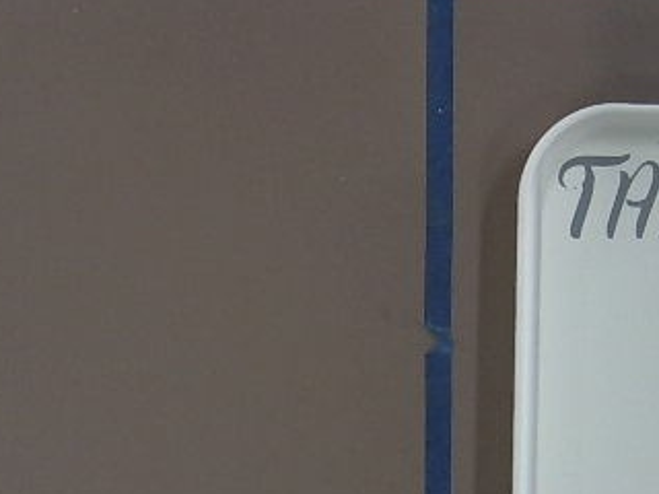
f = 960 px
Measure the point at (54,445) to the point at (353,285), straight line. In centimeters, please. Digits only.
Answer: 12.2
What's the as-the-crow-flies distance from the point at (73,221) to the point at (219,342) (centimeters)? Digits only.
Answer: 6.8
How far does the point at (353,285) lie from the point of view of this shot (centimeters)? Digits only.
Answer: 35.1
